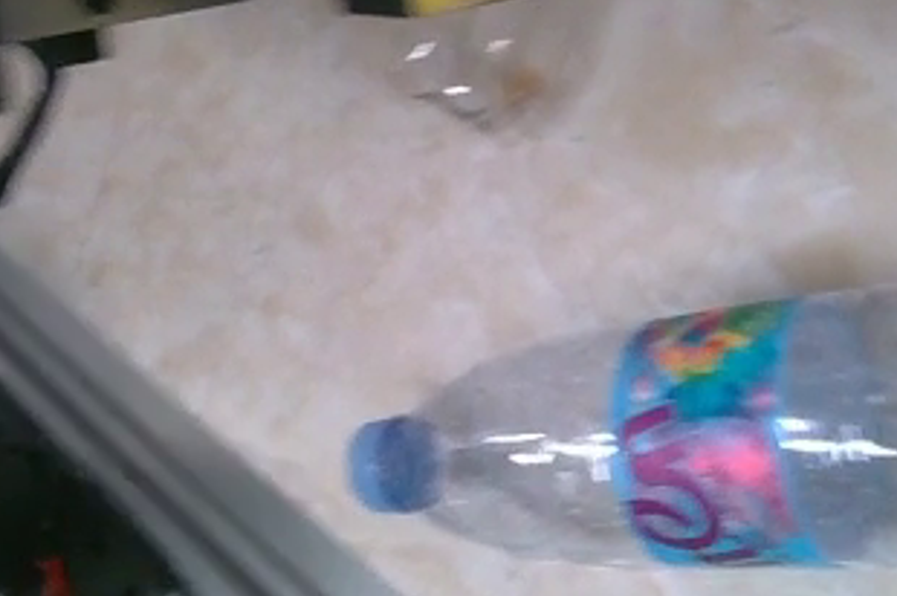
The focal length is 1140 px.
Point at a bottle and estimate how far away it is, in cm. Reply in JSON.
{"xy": [794, 432], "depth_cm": 26.8}
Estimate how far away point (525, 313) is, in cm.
40.8
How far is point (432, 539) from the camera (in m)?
0.405
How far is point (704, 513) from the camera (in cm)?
28.2
